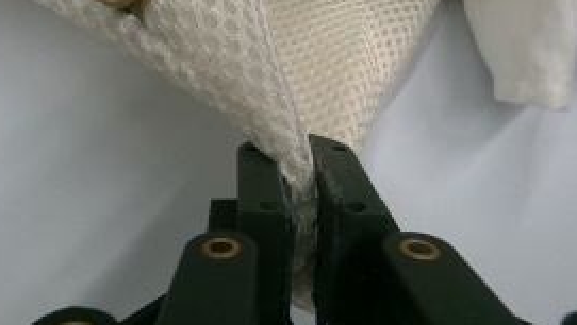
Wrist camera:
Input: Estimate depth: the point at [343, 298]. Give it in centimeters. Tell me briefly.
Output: Around 8.3 centimeters.
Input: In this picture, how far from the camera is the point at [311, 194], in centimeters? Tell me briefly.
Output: 9.8 centimeters, roughly.
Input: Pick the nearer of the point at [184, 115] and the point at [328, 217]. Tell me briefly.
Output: The closer one is the point at [328, 217].
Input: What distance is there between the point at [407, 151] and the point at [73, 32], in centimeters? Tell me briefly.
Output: 13.4 centimeters or so.
